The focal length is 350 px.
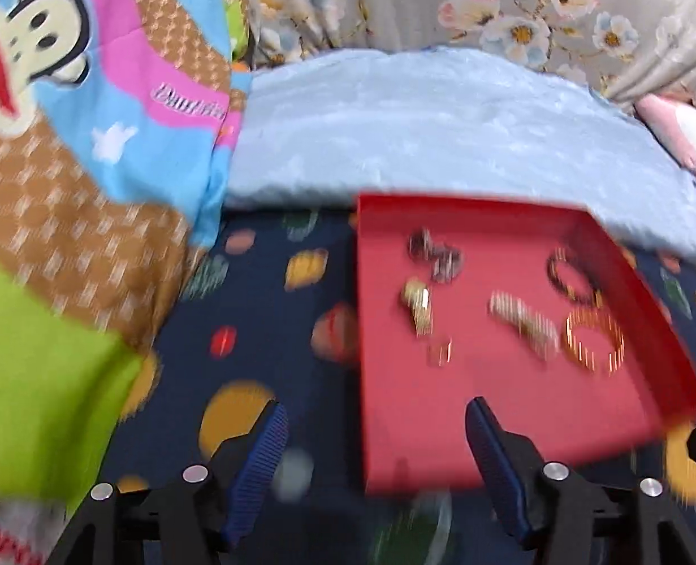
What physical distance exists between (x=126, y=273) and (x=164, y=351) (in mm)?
70

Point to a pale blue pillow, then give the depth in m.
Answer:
(431,126), 0.457 m

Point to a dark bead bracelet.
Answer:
(572, 279)

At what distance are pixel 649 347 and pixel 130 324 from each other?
414 mm

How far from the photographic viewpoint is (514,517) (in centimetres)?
5.9

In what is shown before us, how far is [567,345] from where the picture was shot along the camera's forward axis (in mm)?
227

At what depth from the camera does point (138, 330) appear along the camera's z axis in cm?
23.9

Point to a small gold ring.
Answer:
(440, 351)

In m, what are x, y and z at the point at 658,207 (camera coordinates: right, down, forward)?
(0.463, -0.129, 0.360)

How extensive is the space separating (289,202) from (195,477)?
306 millimetres

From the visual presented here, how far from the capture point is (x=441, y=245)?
0.310 metres

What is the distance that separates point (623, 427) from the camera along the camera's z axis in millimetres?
175

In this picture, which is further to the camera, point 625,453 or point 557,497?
point 625,453

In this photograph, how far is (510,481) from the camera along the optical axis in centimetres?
6.8

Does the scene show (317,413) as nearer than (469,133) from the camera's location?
Yes

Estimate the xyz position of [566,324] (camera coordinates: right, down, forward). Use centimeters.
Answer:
(17.8, 3.1, 24.3)

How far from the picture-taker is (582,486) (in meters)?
0.057

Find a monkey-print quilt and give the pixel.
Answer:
[46, 132]

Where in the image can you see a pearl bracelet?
(524, 321)

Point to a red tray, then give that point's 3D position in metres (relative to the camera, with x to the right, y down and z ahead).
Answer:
[538,431], at (0.122, 0.094, 0.183)

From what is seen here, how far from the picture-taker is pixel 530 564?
12.3 cm

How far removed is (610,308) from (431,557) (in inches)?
10.33

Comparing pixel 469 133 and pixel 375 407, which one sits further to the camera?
pixel 469 133
